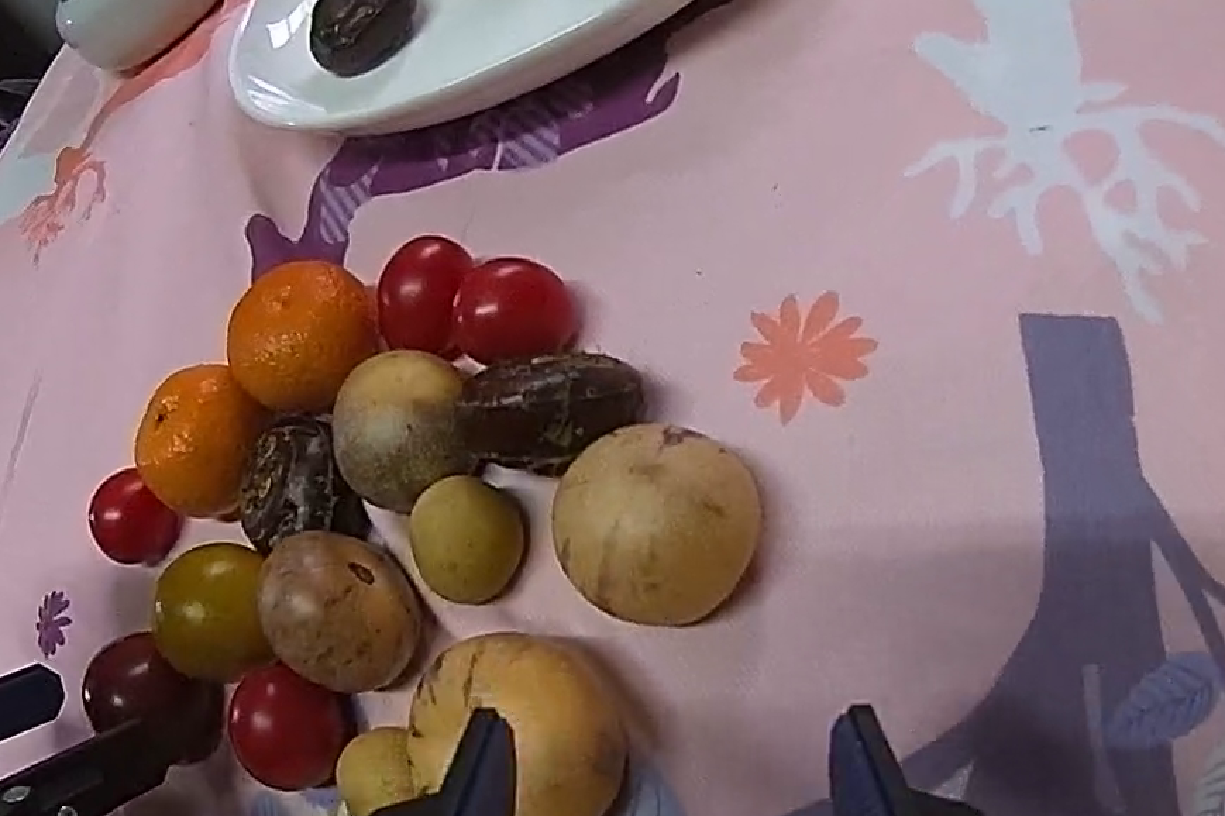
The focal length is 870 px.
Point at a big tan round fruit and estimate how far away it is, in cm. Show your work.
Pixel: (565, 726)
Edges: (425, 674), (615, 798)
Apparent size = sqrt((615 - 425)^2 + (798 - 674)^2) = 227 px
Real size: about 4.5 cm
Depth = focal length * real size / apparent size = 870 * 4.5 / 227 = 17.2 cm
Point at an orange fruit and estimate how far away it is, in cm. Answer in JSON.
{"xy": [300, 326], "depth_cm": 21.7}
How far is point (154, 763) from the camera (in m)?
0.186
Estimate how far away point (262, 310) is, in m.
0.219
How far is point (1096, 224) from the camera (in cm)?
18.2
